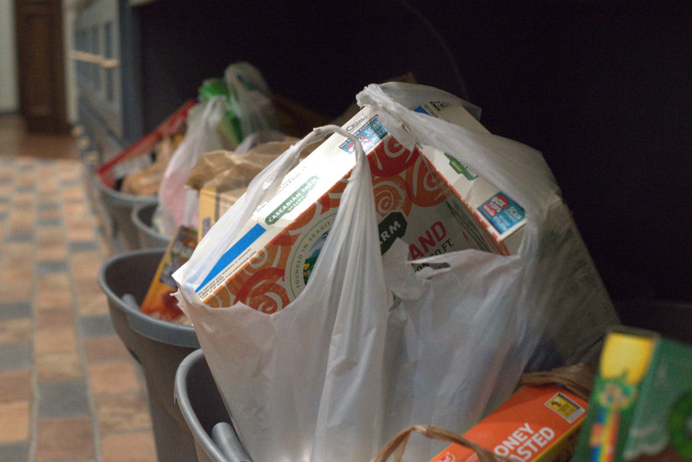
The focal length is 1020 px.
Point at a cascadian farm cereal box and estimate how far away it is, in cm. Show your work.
Pixel: (313, 217)
Edge pixels: (197, 288), (429, 169)
Size in the image = √((429 − 197)² + (288 − 169)²) = 261 px
Real size ≈ 26.4 cm
Depth = focal length × real size ÷ size in the image = 1020 × 26.4 ÷ 261 = 103.2 cm
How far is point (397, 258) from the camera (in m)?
1.016
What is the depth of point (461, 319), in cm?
99.1
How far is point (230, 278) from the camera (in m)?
1.007
